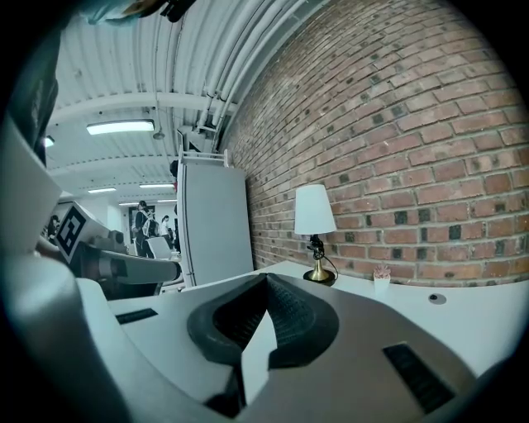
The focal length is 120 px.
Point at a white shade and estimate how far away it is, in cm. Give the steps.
Location: (315, 218)
Edges: (315, 184), (315, 234)
Size in pixels = 234 - 184 = 50 px
Real size ~ 17.4 cm
Depth = focal length * real size / size in pixels = 120 * 17.4 / 50 = 41.8 cm
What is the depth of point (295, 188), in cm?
68.1
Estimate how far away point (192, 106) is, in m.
1.312
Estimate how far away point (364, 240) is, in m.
0.392
